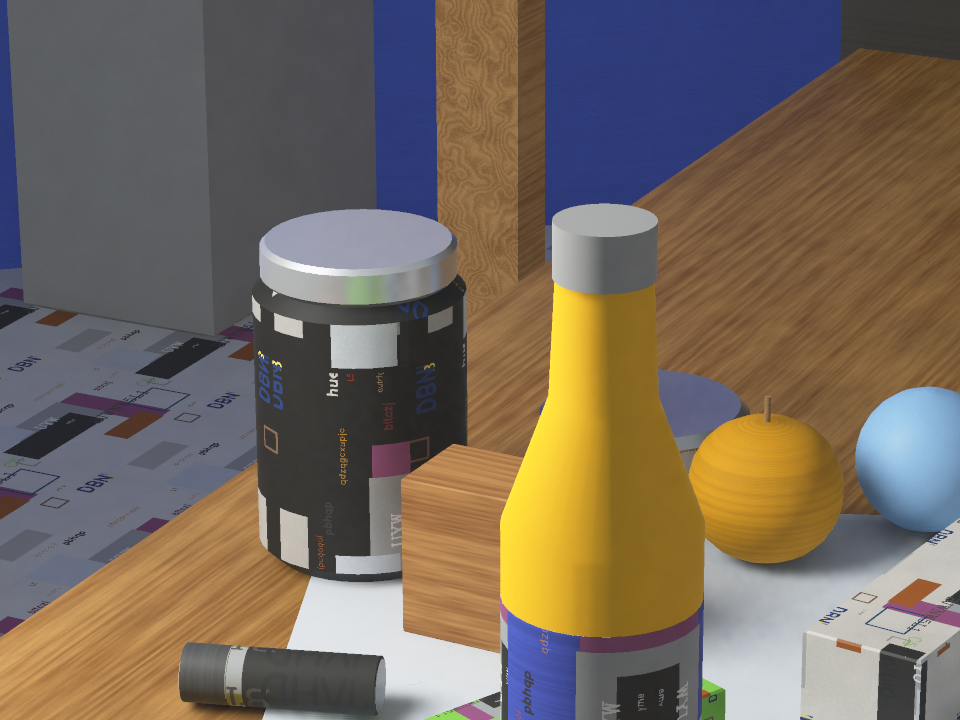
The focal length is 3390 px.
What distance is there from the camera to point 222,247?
390.7 centimetres

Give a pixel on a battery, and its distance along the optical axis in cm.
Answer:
(282, 678), 117.3 cm

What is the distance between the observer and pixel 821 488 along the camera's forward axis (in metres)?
1.27

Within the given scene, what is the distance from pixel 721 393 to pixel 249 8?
2.57 meters

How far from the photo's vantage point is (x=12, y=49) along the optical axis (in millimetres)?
3919

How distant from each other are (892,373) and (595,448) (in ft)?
1.81

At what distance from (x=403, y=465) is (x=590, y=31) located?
3000mm

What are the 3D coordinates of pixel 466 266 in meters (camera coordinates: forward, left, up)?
(2.717, 0.011, 0.075)

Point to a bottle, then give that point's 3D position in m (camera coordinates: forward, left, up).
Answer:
[602, 502], at (0.963, -0.035, -0.041)

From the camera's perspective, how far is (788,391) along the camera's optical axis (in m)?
1.47

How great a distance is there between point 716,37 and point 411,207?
0.44 m

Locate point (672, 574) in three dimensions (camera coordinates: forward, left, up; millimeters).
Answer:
(972, -55, -62)

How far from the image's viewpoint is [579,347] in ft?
3.14

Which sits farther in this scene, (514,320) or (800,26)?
(800,26)

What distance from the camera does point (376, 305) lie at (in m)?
1.24

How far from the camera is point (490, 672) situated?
1.21 metres

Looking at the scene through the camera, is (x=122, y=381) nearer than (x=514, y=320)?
No

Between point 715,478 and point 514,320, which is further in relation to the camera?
point 514,320

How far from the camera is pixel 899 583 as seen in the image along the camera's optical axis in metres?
1.20
